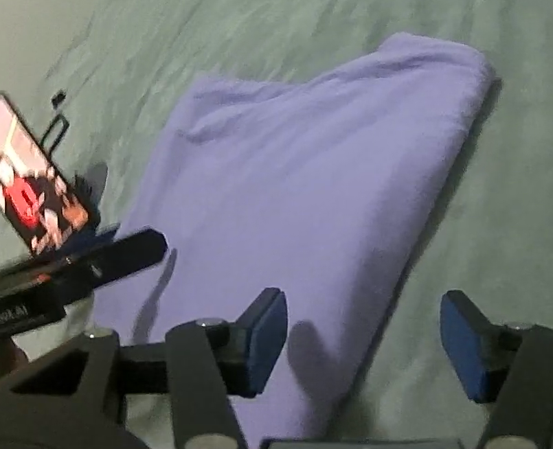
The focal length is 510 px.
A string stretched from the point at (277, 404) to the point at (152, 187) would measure 0.18 m.
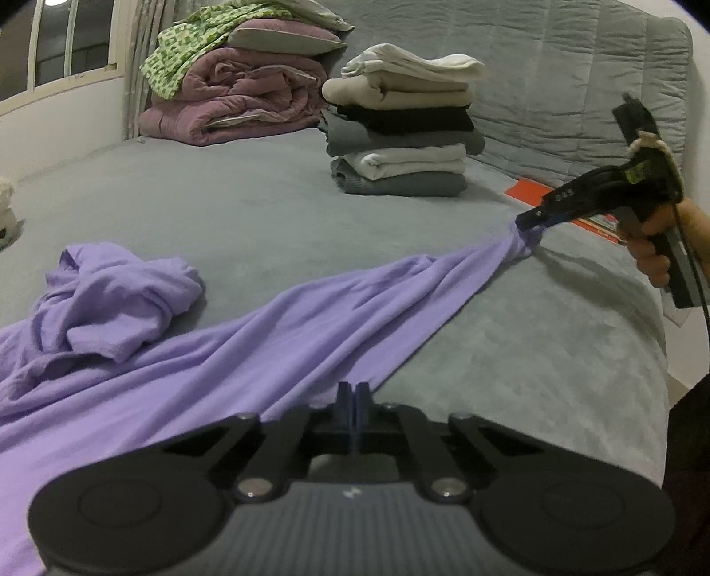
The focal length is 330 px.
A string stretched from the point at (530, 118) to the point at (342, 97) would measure 0.49 m.
